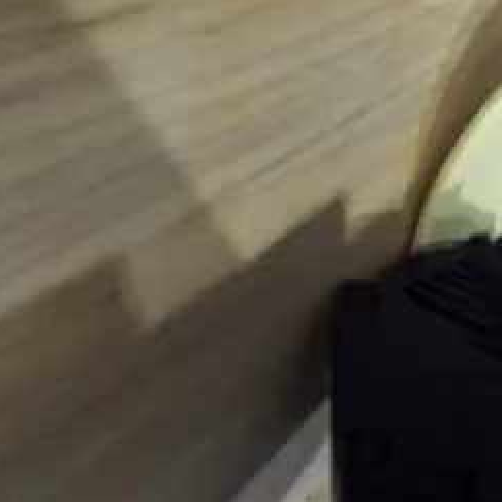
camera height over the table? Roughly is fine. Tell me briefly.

The camera is at 0.07m.

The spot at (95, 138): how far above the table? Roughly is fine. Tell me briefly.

It's 0.00m up.

